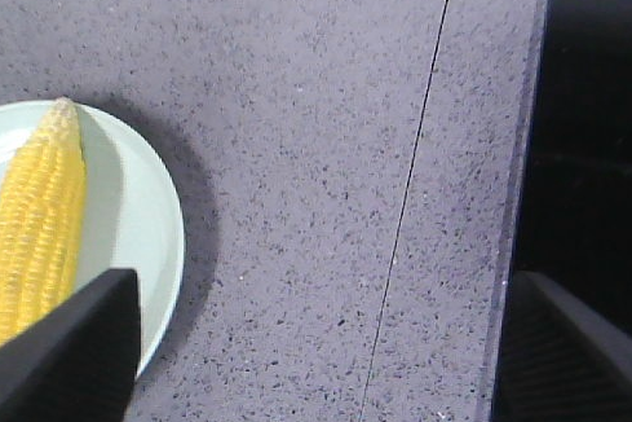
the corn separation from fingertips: 0.25 m.
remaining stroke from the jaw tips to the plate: 0.22 m.
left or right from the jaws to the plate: Left.
